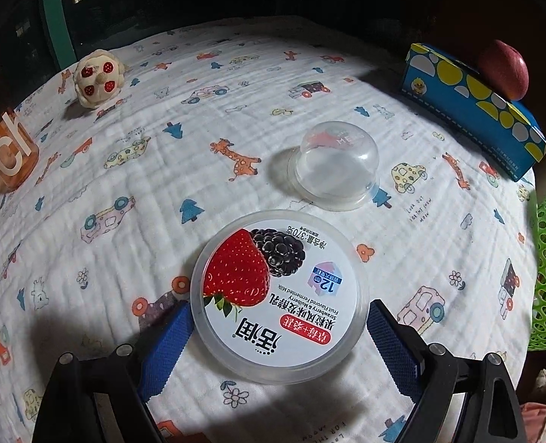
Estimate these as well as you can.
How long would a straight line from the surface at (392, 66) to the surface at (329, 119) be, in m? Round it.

0.29

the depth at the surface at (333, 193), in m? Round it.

0.15

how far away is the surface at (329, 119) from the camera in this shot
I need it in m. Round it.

0.20

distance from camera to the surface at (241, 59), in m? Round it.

0.29

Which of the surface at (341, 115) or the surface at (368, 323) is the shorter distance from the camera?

surface at (368, 323)

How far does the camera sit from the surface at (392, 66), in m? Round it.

0.33

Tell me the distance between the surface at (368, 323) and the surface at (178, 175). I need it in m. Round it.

0.16

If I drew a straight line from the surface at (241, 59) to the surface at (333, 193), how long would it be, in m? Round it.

0.28

